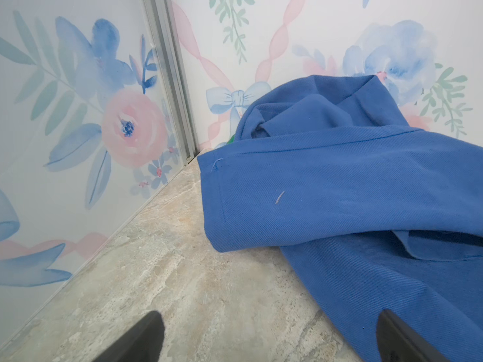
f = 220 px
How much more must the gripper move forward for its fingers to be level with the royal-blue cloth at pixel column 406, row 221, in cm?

Approximately 9.4 cm

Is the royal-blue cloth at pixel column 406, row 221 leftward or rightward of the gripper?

Right

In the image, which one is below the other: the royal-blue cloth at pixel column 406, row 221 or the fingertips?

The fingertips

